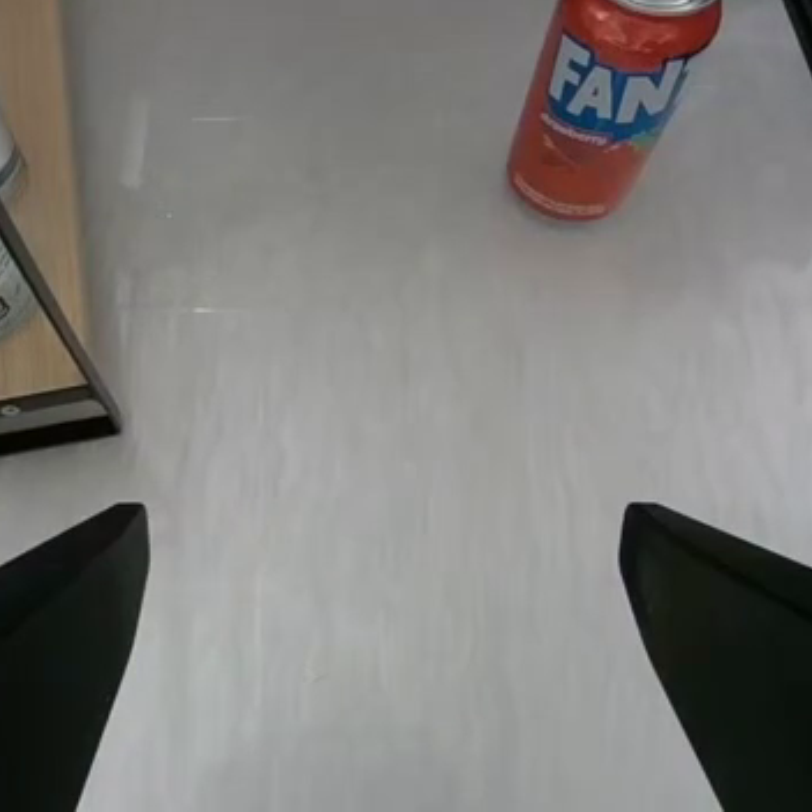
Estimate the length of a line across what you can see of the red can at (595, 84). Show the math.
Real size ≈ 6.0 cm
Edges: (537, 65), (671, 109)
Apparent size = √((671 - 537)² + (109 - 65)²) = 141 px
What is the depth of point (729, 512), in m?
0.322
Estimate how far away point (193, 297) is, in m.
0.368
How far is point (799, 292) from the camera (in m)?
0.369
